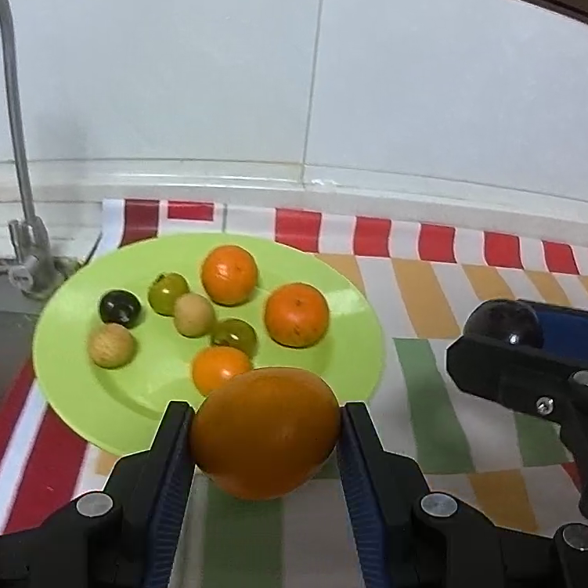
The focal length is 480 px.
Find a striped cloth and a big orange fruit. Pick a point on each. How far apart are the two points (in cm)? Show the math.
Striped cloth: pixel (435, 449), depth ~ 25.0 cm
Big orange fruit: pixel (265, 432), depth ~ 10.3 cm
Difference in the image plane ~ 11.2 cm
Depth difference = 25.0 - 10.3 = 14.7 cm
Distance = sqrt(difference in the image plane**2 + depth difference**2) = sqrt(11.2**2 + 14.7**2) = 18.5 cm
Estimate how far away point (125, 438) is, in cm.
22.5
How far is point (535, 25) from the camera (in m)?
0.33
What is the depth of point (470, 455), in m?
0.25
